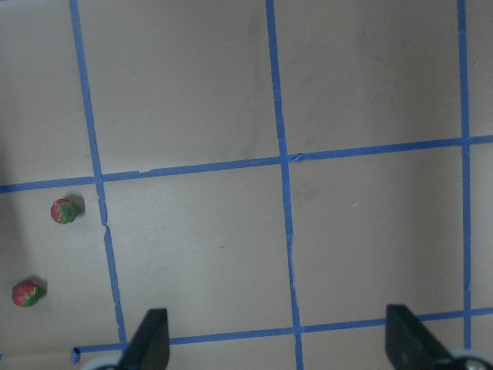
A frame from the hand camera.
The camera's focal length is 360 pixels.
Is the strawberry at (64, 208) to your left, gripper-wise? yes
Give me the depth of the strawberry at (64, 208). 44.9 centimetres
